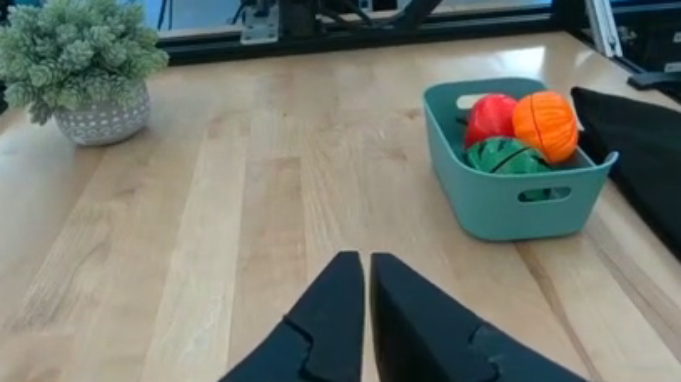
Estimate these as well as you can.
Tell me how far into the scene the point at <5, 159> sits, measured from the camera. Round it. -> Approx. 52 centimetres
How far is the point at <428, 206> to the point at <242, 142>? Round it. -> Approx. 20 centimetres
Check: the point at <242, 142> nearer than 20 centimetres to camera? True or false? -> False
